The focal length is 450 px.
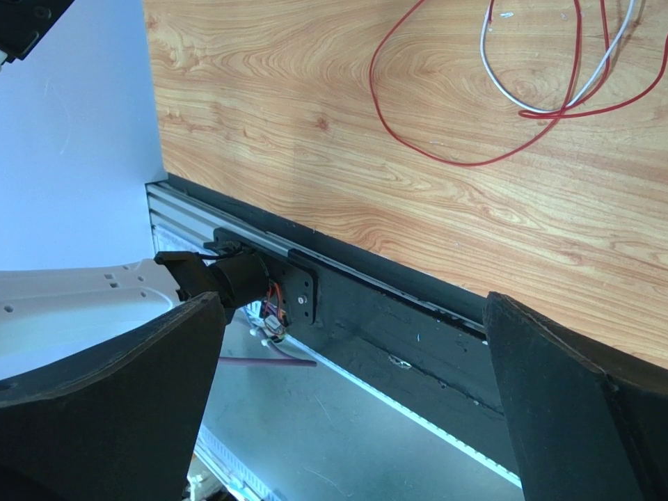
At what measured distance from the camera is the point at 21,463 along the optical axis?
6.3cm

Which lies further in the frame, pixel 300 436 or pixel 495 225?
pixel 300 436

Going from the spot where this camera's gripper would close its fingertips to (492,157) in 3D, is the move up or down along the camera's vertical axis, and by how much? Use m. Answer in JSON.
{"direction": "up", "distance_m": 0.087}

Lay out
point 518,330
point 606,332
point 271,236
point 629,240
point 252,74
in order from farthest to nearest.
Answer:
point 271,236
point 252,74
point 606,332
point 629,240
point 518,330

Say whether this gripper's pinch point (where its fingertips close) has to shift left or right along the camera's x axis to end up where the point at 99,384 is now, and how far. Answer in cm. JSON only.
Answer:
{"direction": "left", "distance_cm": 4.7}

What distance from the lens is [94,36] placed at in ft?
2.082

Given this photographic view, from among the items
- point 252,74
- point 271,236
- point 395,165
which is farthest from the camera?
point 271,236

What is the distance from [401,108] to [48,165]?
54.4cm

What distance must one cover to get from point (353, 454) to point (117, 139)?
1.895 ft

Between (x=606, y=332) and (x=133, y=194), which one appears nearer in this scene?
(x=606, y=332)

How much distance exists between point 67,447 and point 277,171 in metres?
0.462

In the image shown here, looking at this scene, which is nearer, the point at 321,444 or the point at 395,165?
the point at 395,165

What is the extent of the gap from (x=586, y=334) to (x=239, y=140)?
42.4 cm

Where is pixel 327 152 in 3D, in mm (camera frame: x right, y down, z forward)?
(-6, -99, 452)

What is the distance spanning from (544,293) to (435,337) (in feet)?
0.385

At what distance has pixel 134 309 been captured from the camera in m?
0.413

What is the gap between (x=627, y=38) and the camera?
0.829 feet

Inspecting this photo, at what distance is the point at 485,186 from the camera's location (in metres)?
0.343

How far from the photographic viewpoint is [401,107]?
14.76 inches

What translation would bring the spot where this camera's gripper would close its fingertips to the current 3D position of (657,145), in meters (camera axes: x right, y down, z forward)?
(0.187, -0.079, 0.108)

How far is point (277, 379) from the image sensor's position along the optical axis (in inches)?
25.30

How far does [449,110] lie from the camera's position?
13.61 inches

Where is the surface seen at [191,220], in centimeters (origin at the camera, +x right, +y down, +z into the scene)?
(-21.6, -4.6, 69.0)

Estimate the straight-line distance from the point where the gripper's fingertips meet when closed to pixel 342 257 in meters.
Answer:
0.344

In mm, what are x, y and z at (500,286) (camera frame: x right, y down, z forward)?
(136, 29, 358)

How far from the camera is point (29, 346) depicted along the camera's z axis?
35.4cm

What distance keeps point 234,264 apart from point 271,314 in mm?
94
